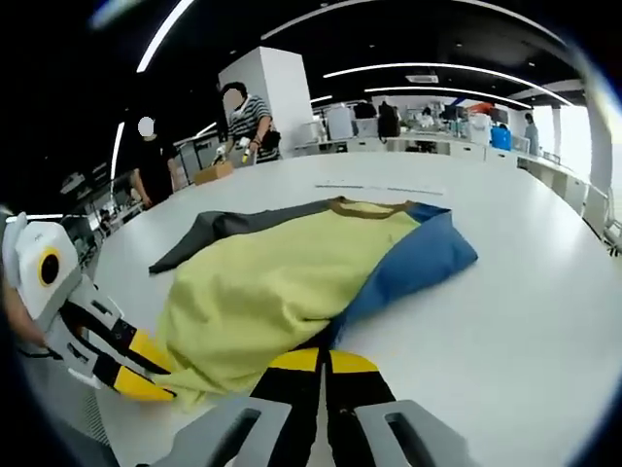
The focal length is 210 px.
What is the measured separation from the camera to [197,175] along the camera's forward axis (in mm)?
1229

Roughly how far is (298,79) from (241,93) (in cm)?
197.2

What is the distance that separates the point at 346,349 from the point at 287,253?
4.42 inches

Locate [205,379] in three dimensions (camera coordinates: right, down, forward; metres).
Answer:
(-0.075, 0.085, 0.102)

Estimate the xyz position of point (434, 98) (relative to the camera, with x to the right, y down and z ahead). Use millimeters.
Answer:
(3093, -4091, 3715)

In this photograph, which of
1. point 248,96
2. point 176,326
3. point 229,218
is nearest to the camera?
point 176,326

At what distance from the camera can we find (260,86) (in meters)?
2.14

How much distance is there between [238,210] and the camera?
0.45m

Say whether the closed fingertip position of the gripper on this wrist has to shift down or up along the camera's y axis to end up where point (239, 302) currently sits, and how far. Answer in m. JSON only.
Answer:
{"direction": "up", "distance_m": 0.025}

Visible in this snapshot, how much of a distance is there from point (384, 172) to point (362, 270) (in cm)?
46.3

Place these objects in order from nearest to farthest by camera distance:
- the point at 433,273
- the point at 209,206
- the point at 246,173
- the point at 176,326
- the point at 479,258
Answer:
the point at 176,326
the point at 433,273
the point at 479,258
the point at 209,206
the point at 246,173

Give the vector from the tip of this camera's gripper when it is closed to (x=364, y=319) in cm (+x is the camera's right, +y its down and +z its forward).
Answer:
(2.4, -0.4, 2.1)

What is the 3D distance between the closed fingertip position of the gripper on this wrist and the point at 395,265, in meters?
0.06

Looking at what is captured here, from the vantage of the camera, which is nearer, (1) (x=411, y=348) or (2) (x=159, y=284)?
(1) (x=411, y=348)

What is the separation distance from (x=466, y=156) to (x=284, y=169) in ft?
6.21

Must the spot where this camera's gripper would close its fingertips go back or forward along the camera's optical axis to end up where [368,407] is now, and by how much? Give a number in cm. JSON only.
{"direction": "back", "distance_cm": 7.3}

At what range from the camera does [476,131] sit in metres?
1.36

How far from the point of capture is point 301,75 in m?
2.52

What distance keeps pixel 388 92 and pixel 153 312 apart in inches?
251.92

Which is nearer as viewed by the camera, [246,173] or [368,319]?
[368,319]

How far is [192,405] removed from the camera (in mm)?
95

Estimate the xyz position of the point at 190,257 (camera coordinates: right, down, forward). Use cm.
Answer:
(-20.1, 0.9, 27.7)

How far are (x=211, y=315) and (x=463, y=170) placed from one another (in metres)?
0.67

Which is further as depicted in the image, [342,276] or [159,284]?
[159,284]

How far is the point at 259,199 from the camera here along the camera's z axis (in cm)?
48.4

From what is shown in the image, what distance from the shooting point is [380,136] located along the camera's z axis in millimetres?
1961

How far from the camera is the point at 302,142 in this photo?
258.1 centimetres
